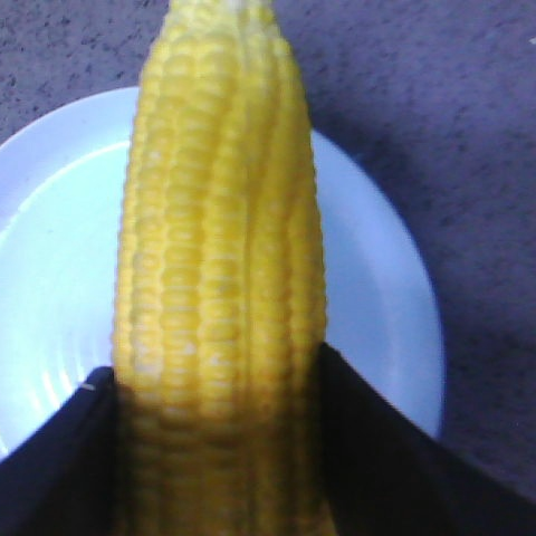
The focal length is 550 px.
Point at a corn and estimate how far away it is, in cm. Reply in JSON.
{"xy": [218, 335], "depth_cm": 10.0}
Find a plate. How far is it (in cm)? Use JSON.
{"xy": [9, 313], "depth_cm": 21.6}
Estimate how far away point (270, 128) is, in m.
0.107
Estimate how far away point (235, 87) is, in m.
0.106
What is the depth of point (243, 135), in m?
0.105
